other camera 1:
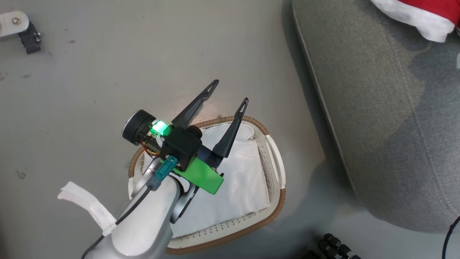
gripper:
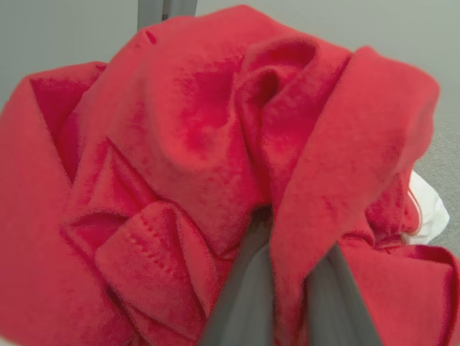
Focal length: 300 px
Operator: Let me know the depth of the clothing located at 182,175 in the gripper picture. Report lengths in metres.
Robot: Roughly 0.078 metres
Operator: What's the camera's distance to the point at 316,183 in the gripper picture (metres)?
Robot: Roughly 0.066 metres
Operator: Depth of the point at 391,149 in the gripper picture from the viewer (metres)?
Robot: Roughly 0.063 metres
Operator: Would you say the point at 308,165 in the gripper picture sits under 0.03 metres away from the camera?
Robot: No
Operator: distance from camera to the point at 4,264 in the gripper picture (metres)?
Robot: Roughly 0.084 metres
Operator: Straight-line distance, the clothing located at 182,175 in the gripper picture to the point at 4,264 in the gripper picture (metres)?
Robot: Roughly 0.052 metres
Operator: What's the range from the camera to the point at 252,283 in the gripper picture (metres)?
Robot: Roughly 0.064 metres
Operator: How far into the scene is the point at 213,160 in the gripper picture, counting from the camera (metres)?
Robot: Roughly 0.076 metres
